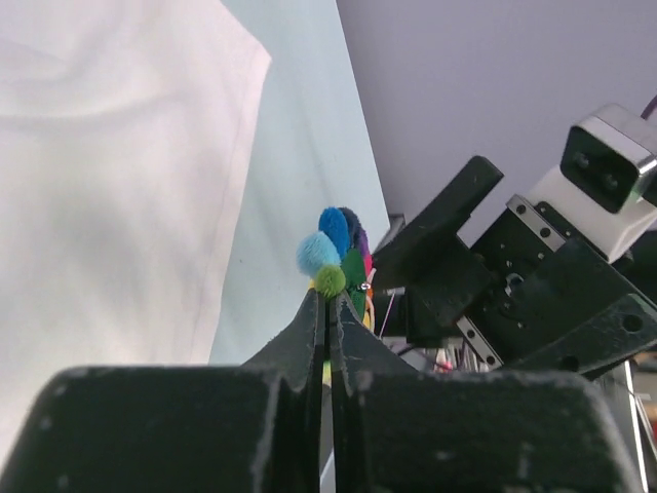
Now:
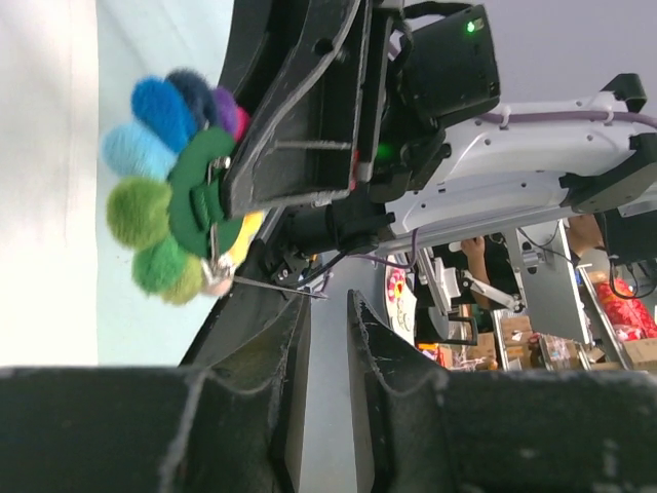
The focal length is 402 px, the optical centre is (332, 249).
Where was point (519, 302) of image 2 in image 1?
hidden
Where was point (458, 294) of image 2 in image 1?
hidden
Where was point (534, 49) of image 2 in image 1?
hidden
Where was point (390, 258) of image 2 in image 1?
[441, 350]
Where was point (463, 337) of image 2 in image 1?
hidden
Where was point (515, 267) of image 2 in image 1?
hidden
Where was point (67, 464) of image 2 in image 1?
on the gripper
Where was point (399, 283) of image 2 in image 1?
hidden
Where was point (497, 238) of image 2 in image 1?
hidden
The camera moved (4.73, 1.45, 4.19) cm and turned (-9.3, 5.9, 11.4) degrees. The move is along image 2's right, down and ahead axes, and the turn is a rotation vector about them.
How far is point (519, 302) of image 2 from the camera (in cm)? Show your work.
Match in image 1: hidden, so can't triangulate
Estimated depth ~ 136.3 cm
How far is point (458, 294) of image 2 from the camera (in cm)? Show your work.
Match in image 1: hidden, so can't triangulate
Estimated depth ~ 153.9 cm
